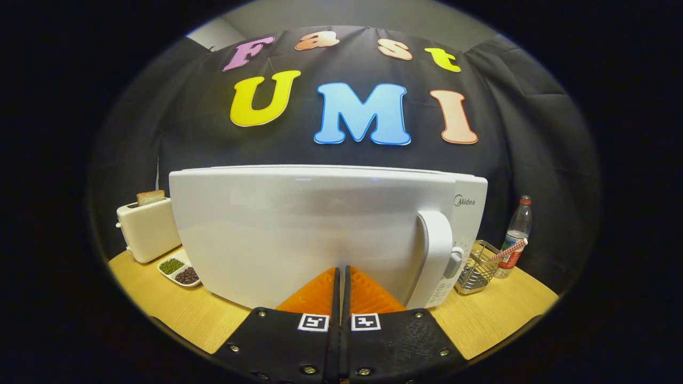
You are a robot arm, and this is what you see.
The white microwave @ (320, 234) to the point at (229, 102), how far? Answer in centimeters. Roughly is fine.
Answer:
around 79 cm
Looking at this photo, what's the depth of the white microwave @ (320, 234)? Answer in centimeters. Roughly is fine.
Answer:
around 14 cm
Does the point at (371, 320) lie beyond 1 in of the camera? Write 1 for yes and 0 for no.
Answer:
1
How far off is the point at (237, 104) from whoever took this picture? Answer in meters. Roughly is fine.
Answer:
around 0.51 m
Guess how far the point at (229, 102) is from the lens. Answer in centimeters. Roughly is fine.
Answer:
around 51 cm
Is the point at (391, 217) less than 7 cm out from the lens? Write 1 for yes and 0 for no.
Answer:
0
